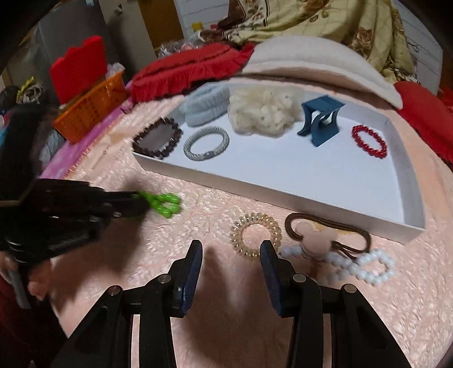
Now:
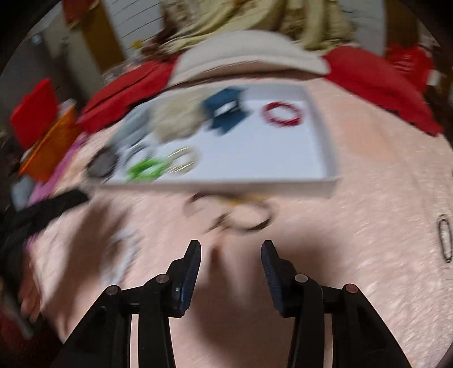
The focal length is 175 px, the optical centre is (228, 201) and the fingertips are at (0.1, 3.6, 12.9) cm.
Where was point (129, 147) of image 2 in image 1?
[194, 127]
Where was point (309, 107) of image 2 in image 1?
[394, 142]
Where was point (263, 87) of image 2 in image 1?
[352, 106]
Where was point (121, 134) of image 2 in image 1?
[186, 110]
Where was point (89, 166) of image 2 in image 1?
[140, 136]
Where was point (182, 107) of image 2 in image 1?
[269, 100]
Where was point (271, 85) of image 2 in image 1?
[360, 107]
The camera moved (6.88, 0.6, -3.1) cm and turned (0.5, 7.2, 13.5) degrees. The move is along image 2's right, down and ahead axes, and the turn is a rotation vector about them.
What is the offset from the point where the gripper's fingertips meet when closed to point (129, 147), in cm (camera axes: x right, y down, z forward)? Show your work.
In image 1: (194, 127)
Lens distortion: too large to triangulate
Estimated depth ≈ 26.8 cm
Right of the camera ≈ -17.7 cm
Down from the camera ≈ -9.6 cm
From the fingertips = (right, down, depth) - fingertips = (-17.7, -9.6, 26.8) - (0.1, 3.6, 12.9) = (-17.8, -13.2, 13.9) cm
Between the fingers? no
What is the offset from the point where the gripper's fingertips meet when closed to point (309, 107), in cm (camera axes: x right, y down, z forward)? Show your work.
In image 1: (394, 142)
Lens distortion: too large to triangulate
Estimated depth ≈ 21.0 cm
Right of the camera ≈ 12.1 cm
Down from the camera ≈ -13.9 cm
From the fingertips = (right, down, depth) - fingertips = (12.1, -13.9, 21.0) - (0.1, 3.6, 12.9) = (12.0, -17.5, 8.1) cm
Between the fingers? no
